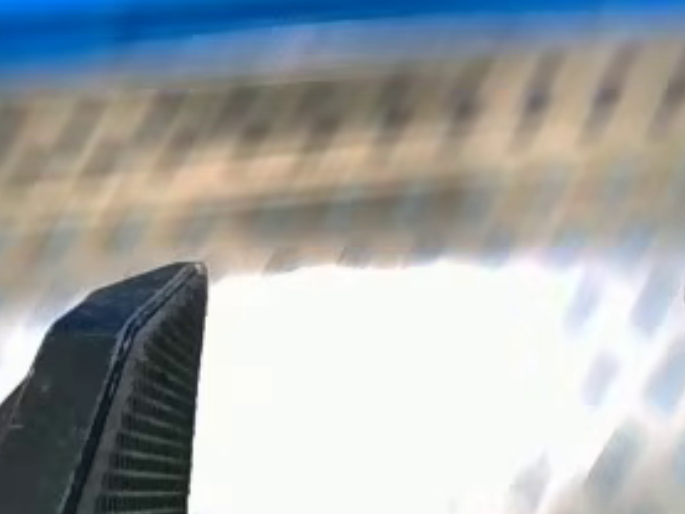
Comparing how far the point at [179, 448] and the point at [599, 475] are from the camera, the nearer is the point at [179, 448].
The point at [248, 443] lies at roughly 6.3 in from the camera.
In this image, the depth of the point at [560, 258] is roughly 6.8 in.
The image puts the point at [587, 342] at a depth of 6.5 in.
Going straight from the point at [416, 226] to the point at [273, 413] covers 1.6 in.
